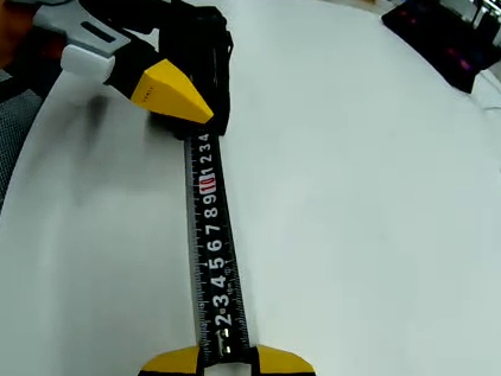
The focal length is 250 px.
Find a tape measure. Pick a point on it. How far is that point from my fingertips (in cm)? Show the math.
Where the fingertips would meet: pixel (235, 337), depth ≈ 12.5 cm
Tape measure: pixel (223, 336), depth ≈ 10.6 cm
Forward = object depth - fingertip depth = 10.6 - 12.5 = -1.9 cm
Right of the fingertips ≈ -0.6 cm
Down from the fingertips ≈ -1.0 cm
Distance = √(forward² + right² + down²) = √((-1.9)² + (-0.6)² + (-1.0)²) = 2.2 cm
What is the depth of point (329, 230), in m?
0.149
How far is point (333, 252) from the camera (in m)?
0.144
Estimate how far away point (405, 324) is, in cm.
12.4
